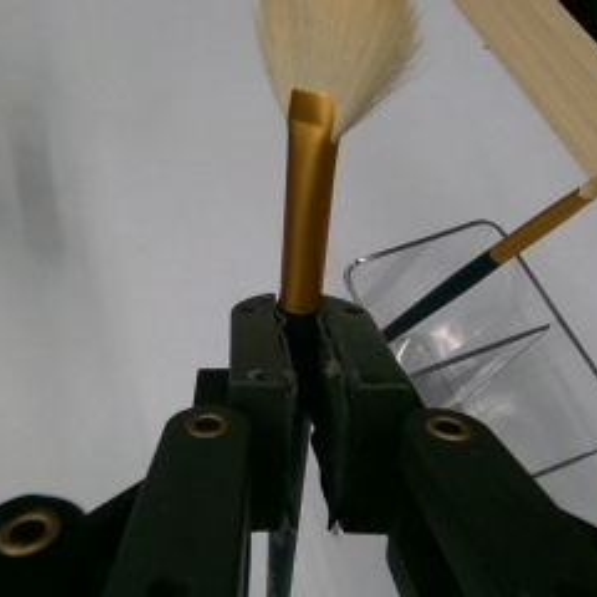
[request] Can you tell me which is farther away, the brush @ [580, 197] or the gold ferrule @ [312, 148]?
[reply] The brush.
